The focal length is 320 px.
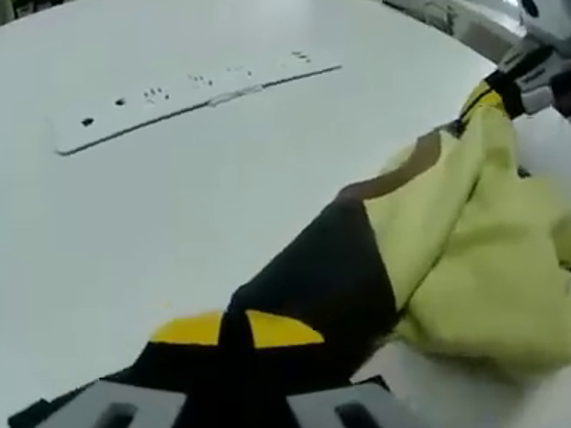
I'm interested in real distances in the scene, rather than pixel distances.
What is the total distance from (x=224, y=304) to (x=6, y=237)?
5.37 inches

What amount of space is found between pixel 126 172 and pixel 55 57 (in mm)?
260

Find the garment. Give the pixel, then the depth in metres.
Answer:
(456,262), 0.129 metres

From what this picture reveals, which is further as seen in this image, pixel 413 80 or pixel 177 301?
pixel 413 80

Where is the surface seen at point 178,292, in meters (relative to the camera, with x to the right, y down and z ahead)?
(-0.049, 0.038, 0.138)

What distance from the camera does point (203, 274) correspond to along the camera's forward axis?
5.73 inches

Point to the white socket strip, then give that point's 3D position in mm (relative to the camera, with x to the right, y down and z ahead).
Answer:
[189, 99], at (-77, -93, 233)

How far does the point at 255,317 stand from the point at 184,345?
0.098 ft

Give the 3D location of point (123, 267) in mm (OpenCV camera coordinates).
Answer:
(-79, 28, 139)

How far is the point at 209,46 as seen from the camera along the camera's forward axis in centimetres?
30.9

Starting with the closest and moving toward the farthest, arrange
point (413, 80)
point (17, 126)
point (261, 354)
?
point (261, 354) < point (17, 126) < point (413, 80)

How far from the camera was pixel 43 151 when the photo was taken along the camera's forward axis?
0.17m

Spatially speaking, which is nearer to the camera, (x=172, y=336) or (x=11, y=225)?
(x=172, y=336)

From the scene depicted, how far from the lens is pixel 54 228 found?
0.14 metres

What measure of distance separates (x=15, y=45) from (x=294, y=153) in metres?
0.48

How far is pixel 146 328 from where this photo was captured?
4.87 inches

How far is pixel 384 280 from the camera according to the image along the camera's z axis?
5.29 inches

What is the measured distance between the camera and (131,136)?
0.653 feet

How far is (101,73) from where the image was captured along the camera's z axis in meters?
0.25
